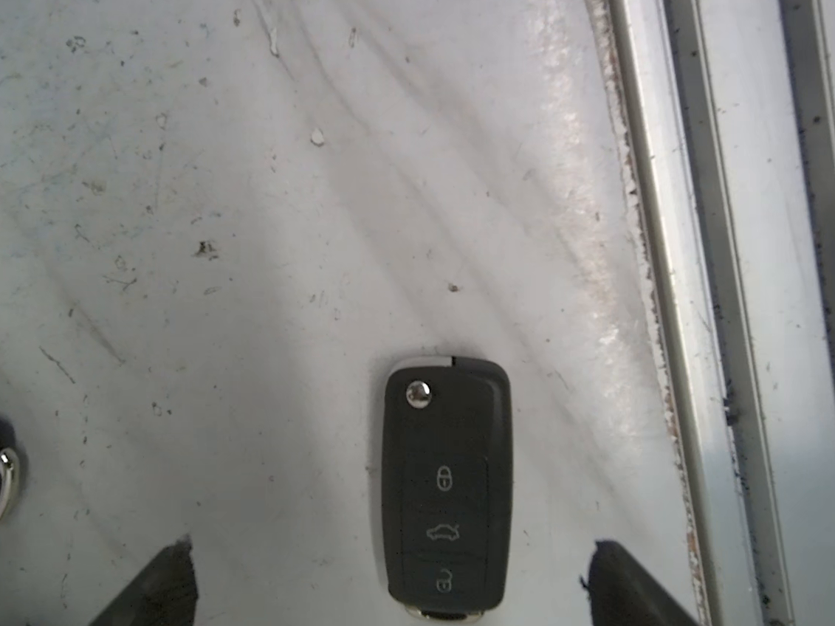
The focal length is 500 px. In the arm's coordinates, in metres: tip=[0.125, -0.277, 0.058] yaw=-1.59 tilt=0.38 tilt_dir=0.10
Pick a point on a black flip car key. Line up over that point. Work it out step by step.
Black flip car key: at (444, 396)
Where the gripper would land: (384, 480)
Gap right in the image ~ 0.015 m
Gap up in the image ~ 0.021 m
Image right, in the arm's axes = (cos(yaw), sin(yaw)) = (cos(-1.59), sin(-1.59)) = (-0.019, -1.000)
Image up, in the arm's axes = (-sin(yaw), cos(yaw)) = (1.000, -0.019)
Move = gap right * image right + gap up * image up = 0.015 * (-0.019, -1.000) + 0.021 * (1.000, -0.019) = (0.021, -0.015) m
Target = tip + move = (0.125, -0.277) + (0.021, -0.015) = (0.146, -0.292) m
Length of the move = sqrt(0.021**2 + (-0.015)**2) = 0.026 m
Lined up before moving (within 0.02 m)? 0.026 >= 0.02, so no
